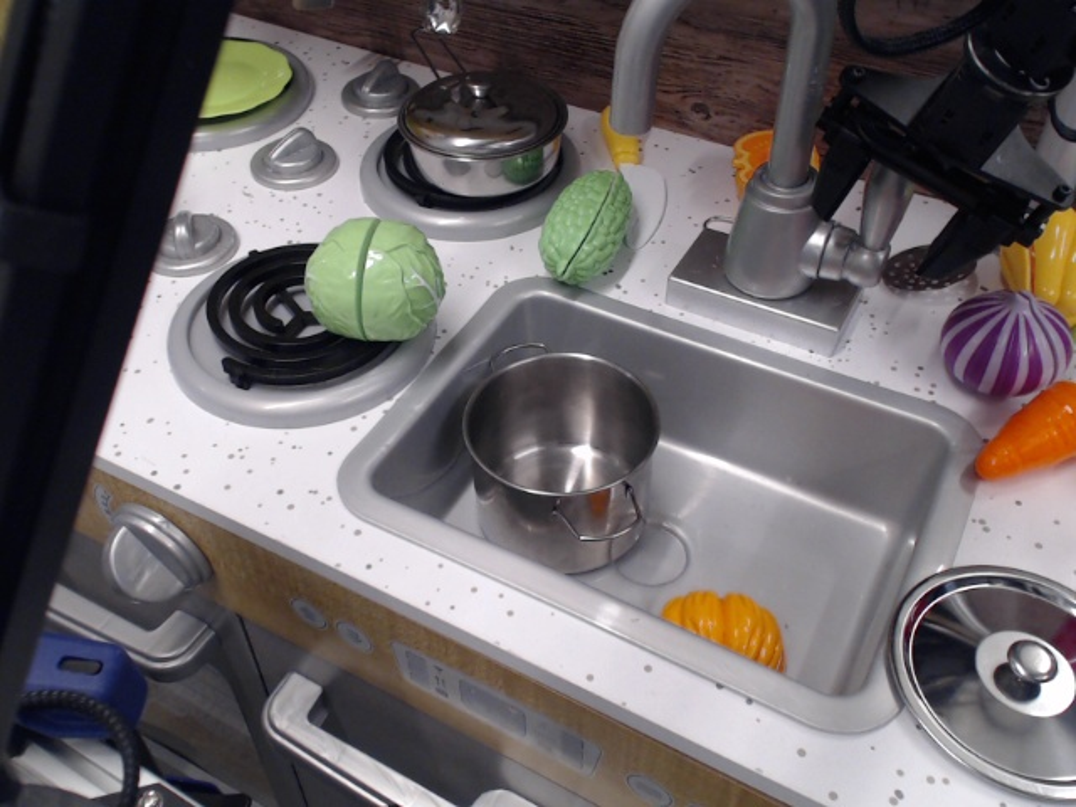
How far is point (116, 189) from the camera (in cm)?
14.7
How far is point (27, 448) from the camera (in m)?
0.162
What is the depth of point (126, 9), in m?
0.134
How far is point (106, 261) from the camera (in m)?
0.153
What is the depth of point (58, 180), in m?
0.141
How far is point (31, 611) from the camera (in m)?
0.182
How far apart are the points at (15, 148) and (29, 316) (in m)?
0.024
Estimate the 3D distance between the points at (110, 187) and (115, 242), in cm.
0.9
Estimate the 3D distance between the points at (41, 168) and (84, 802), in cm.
20.4
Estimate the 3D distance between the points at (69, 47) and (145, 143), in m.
0.017
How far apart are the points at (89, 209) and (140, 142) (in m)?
0.012
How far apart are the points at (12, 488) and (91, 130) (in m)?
0.061
